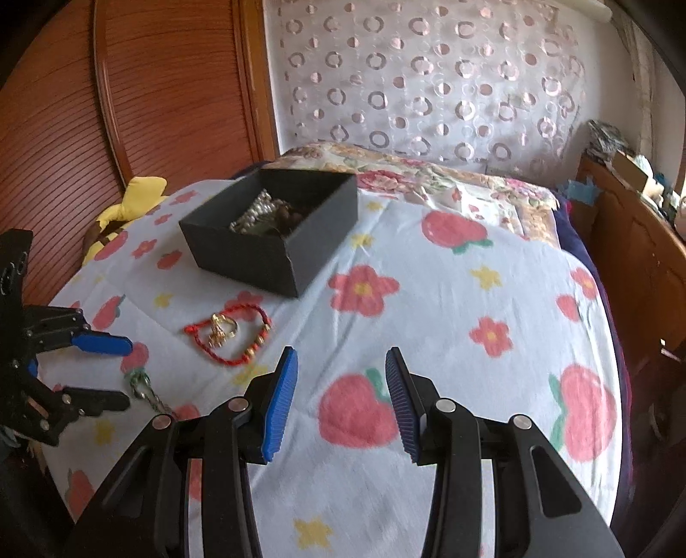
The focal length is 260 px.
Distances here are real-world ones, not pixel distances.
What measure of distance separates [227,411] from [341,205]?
0.633ft

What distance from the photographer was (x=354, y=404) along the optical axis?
0.14 meters

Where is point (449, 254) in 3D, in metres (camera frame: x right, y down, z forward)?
(0.103, -0.033, 0.235)

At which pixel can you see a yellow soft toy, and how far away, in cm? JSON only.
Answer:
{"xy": [129, 202], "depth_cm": 50.6}

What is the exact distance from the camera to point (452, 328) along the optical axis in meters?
0.18

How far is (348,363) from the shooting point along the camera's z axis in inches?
6.41

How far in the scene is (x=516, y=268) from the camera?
0.22m

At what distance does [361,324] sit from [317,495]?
0.12 metres

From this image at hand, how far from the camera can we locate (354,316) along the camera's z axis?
7.48 inches

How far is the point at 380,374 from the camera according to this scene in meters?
0.16

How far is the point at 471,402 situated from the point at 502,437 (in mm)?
83

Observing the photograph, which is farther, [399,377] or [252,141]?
[252,141]

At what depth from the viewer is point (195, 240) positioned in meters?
0.21

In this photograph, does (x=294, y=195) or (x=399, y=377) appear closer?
(x=399, y=377)

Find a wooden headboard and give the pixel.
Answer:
[150, 86]

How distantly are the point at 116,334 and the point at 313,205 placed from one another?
0.25 m

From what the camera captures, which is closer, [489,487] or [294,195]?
[489,487]

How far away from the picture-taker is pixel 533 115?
1133 millimetres

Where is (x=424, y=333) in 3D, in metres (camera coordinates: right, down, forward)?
(0.057, 0.030, 0.175)
